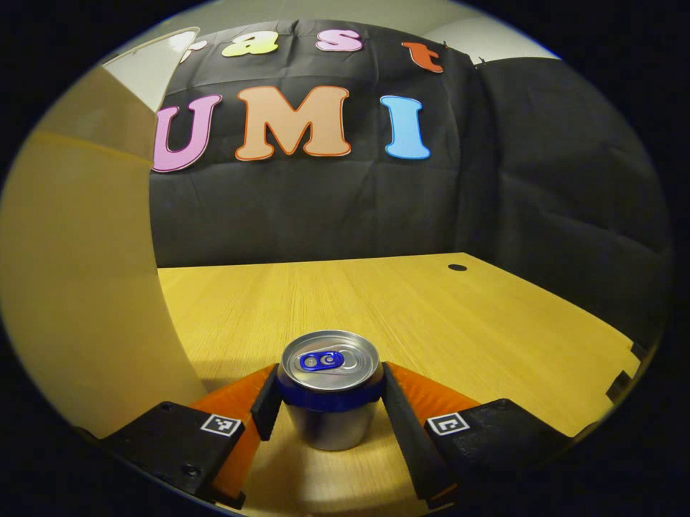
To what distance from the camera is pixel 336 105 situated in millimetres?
556

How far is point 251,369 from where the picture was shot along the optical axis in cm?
22.2

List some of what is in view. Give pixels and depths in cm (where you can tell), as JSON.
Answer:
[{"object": "wooden desktop", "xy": [448, 317], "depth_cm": 34.2}, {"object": "garbage bin", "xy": [80, 288]}, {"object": "pop can", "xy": [329, 391], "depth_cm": 9.6}]

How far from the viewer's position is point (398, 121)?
1.988ft

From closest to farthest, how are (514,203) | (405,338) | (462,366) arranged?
(462,366) < (405,338) < (514,203)

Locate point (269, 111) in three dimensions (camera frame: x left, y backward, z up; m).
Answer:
(0.216, -0.521, 0.502)

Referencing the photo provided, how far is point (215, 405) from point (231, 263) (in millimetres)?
653

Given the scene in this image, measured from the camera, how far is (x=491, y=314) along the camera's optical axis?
1.108 ft

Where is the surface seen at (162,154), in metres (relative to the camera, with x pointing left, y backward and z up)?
(0.581, -0.481, 0.386)

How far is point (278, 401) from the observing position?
0.111m

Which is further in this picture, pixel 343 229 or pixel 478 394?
pixel 343 229

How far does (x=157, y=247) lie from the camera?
22.77 inches

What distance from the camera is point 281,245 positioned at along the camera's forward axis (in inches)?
26.42

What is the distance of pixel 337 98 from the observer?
0.548m

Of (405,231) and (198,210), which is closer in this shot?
(198,210)

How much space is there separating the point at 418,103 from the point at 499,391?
888 mm

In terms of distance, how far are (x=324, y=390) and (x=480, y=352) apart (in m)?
0.252

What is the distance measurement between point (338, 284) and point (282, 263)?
225mm
